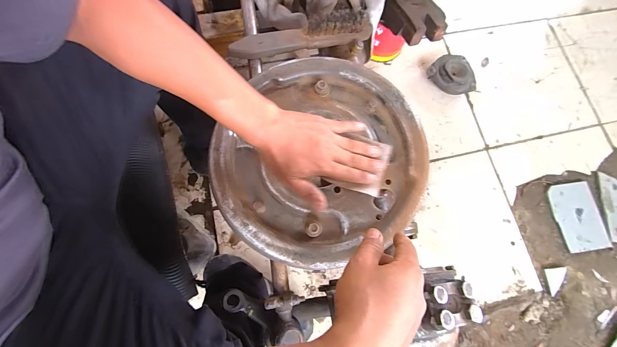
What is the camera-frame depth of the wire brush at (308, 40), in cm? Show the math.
Edges: (228, 50), (369, 21)
Actual span parallel to the image plane ≈ 23.3 cm
Span in pixels = √((369 - 228)² + (50 - 21)²) = 144 px
Focal length ≈ 280 px
Distance = focal length · actual span / span in pixels = 280 · 23.3 / 144 = 45.3 cm
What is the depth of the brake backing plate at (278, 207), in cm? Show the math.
Edges: (210, 163), (429, 163)
Actual span parallel to the image plane ≈ 30.8 cm
Span in pixels = 429 - 210 = 219 px
Distance = focal length · actual span / span in pixels = 280 · 30.8 / 219 = 39.4 cm
